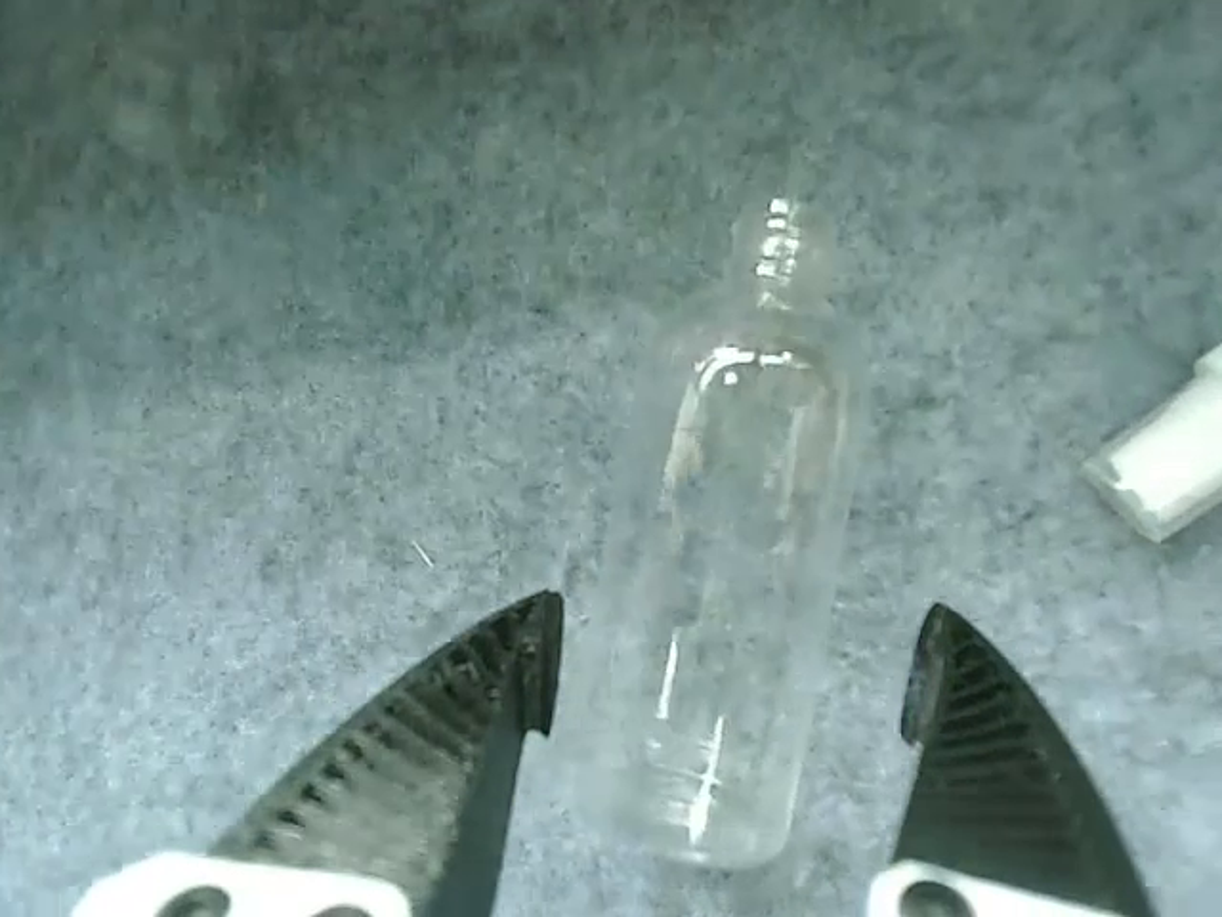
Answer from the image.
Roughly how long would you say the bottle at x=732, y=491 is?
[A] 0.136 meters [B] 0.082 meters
[A]
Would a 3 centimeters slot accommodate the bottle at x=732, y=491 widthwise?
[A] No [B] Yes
[A]
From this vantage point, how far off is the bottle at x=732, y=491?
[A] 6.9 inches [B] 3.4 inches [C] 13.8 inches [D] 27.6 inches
[A]
